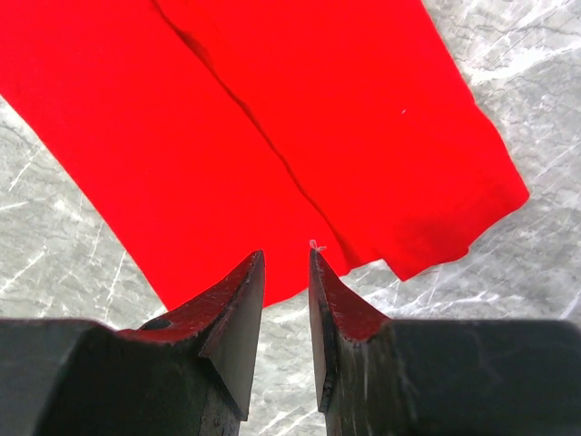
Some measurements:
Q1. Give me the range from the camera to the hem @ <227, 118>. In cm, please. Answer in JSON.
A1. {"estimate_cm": 22}

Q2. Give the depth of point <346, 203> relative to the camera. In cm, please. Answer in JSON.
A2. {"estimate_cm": 23}

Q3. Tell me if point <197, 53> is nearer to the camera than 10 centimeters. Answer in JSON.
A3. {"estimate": false}

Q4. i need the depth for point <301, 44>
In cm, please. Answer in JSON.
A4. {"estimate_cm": 20}

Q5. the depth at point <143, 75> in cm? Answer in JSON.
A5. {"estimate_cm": 22}

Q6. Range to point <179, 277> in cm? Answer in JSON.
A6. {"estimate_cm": 26}

